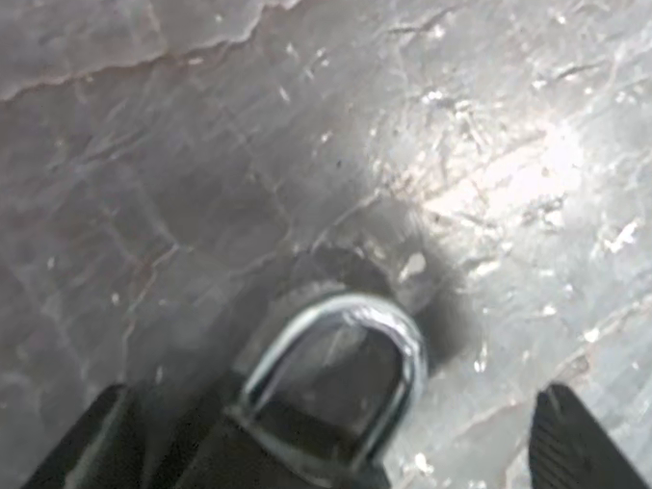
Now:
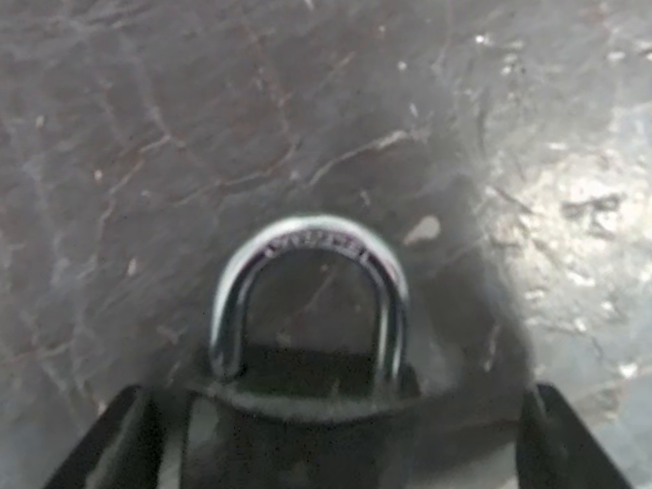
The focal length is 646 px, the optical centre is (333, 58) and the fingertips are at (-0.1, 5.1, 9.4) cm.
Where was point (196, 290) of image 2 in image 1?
[222, 377]
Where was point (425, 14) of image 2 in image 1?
[384, 85]
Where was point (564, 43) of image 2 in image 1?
[500, 83]
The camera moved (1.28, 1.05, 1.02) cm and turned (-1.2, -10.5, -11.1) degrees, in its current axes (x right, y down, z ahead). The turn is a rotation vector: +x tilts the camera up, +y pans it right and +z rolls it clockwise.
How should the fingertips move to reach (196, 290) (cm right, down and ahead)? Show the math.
Same point in image 1: (222, 377)
Lens distortion: small
With the camera's turn undone = (222, 377) rotated by (1.2, 10.5, 11.1) degrees = (285, 338)
Shift in x = 285 - 196 = 89 px
Pixels from centre = 285 - 333 = -48 px
Depth = (focal length * move right - pixels from centre * move ahead) / shift = (646 * 1.28 - (-48) * 1.02) / 89 = (826.88 - (-48.96)) / 89 = 875.84 / 89 = 9.8 cm
Right of the camera ≈ -2.1 cm
Down from the camera ≈ 3.3 cm
Offset = (right, down, depth) - fingertips = (-2.1, 3.3, 9.8) - (-0.1, 5.1, 9.4) = (-2.0, -1.8, 0.4) cm
Between the fingers? maybe
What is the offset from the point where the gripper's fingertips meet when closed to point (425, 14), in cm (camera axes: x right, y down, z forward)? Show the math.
Same point in image 1: (384, 85)
Lens distortion: small
With the camera's turn undone = (384, 85) rotated by (1.2, 10.5, 11.1) degrees = (500, 93)
Shift in y = 93 - 14 = 79 px
Pixels from centre = 93 - 58 = 35 px
Depth = (focal length * move down - pixels from centre * move ahead) / shift = (646 * 1.05 - 35 * 1.02) / 79 = (678.3 - 35.7) / 79 = 642.6 / 79 = 8.1 cm
Right of the camera = (x - centre x) * depth / focal length = (425 - 333) * 8.1 / 646 = 1.2 cm
Down from the camera = (y - centre y) * depth / focal length = (14 - 58) * 8.1 / 646 = -0.6 cm
Offset = (right, down, depth) - fingertips = (1.2, -0.6, 8.1) - (-0.1, 5.1, 9.4) = (1.3, -5.7, -1.3) cm
Between the fingers? no
